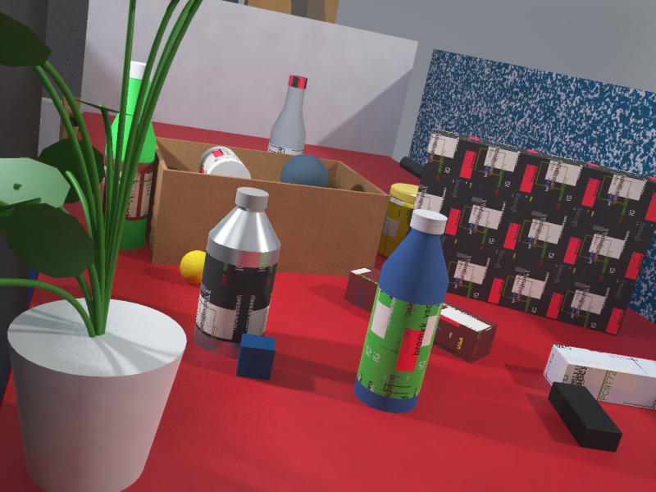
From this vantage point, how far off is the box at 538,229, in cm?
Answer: 91.2 cm
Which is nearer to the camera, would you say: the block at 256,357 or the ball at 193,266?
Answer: the block
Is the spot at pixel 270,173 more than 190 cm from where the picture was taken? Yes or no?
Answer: no
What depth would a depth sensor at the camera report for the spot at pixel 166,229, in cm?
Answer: 83.8 cm
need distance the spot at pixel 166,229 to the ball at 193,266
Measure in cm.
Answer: 7.8 cm
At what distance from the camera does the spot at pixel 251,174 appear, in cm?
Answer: 105.1 cm
